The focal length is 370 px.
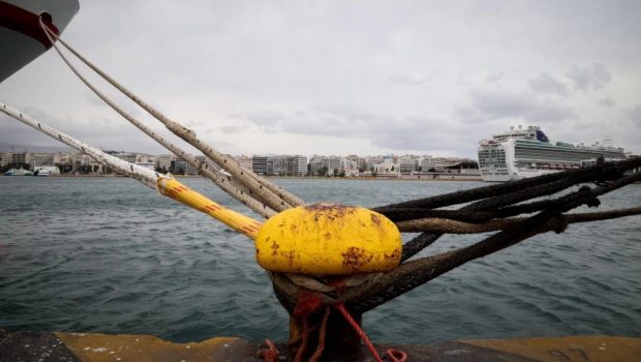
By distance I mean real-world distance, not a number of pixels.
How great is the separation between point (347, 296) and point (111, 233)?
12024 mm

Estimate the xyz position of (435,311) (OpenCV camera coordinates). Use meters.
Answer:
(1.42, 1.61, 4.55)

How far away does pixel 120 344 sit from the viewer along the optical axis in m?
2.12

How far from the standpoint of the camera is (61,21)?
7191 mm

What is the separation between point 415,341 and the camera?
3689 mm

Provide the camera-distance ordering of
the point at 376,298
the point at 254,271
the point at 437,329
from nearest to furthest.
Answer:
the point at 376,298
the point at 437,329
the point at 254,271

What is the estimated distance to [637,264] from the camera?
24.3 ft

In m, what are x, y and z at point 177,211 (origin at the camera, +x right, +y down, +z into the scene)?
(-8.08, 1.72, 20.86)

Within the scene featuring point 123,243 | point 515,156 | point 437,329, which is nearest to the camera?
point 437,329

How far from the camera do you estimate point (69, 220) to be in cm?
1508

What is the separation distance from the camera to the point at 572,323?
4.18 m

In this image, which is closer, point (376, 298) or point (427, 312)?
point (376, 298)

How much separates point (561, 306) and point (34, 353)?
214 inches

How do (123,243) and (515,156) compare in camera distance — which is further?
(515,156)

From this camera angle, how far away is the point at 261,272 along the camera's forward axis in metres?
6.52

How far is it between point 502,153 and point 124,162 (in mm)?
80441

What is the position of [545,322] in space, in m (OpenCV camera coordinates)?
(2.55, 1.60, 4.18)

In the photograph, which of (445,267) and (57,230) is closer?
(445,267)

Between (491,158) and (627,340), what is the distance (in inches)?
3198

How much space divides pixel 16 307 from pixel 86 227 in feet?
32.0

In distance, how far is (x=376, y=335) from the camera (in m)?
3.87

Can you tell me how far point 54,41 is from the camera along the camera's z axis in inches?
145

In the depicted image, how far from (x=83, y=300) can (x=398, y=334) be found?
3963 mm
